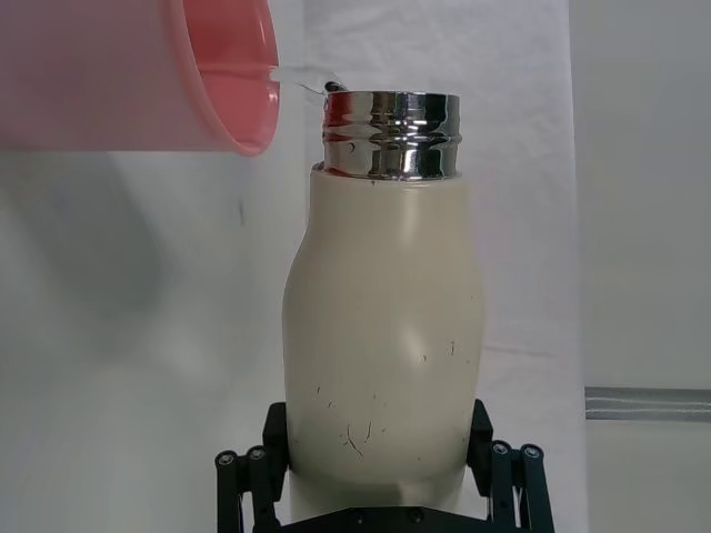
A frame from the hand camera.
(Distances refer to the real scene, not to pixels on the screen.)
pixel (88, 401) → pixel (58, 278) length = 5.2cm
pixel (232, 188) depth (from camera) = 30.9cm
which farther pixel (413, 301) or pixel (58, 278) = Pixel (58, 278)
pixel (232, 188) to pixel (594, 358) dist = 63.2cm
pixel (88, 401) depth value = 17.7cm
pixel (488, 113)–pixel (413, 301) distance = 45.0cm
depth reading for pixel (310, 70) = 54.1cm
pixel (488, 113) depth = 50.7cm
